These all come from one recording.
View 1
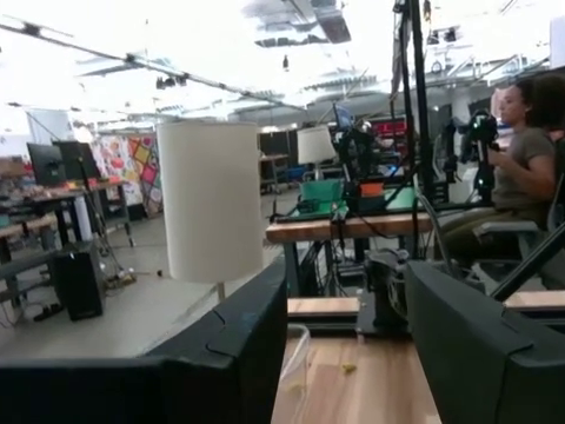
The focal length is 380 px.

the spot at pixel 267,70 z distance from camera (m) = 5.1
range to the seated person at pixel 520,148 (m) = 1.7
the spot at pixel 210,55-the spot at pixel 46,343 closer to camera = spot at pixel 46,343
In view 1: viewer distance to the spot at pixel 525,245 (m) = 1.6
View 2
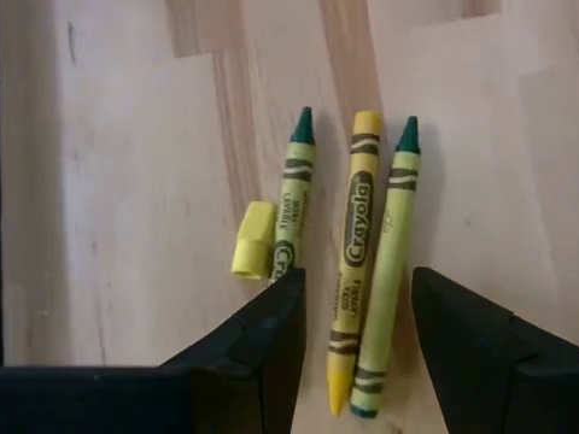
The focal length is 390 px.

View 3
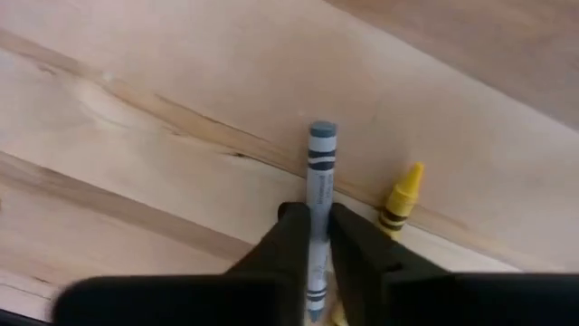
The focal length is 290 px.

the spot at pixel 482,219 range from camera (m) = 0.1
